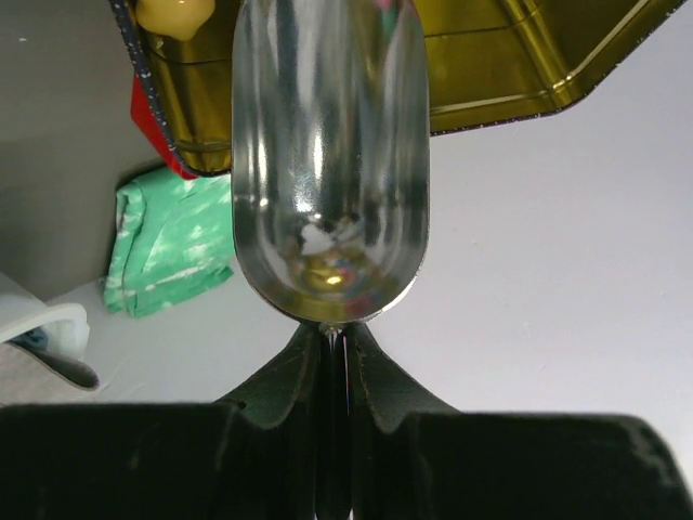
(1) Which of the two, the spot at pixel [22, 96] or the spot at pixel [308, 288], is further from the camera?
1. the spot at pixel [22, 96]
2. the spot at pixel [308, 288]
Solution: 1.
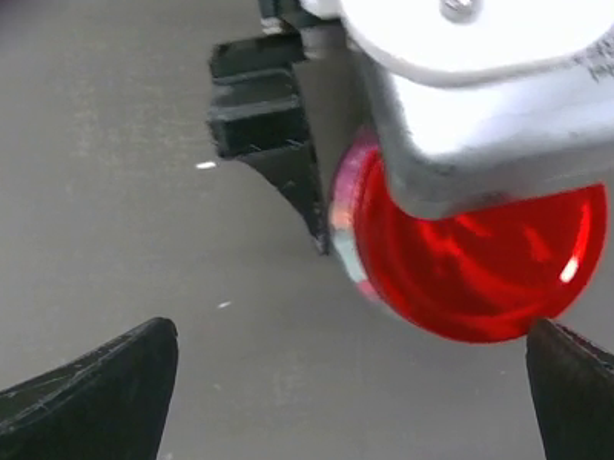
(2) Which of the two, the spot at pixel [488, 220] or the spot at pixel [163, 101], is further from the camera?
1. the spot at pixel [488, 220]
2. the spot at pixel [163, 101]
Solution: 2.
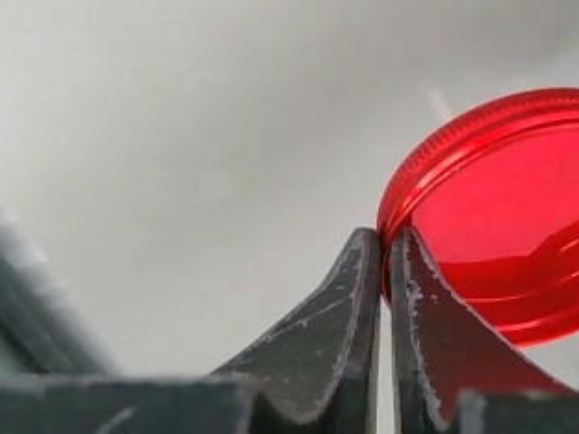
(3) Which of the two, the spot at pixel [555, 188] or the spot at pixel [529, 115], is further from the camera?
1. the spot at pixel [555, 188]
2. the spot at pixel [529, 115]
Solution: 1.
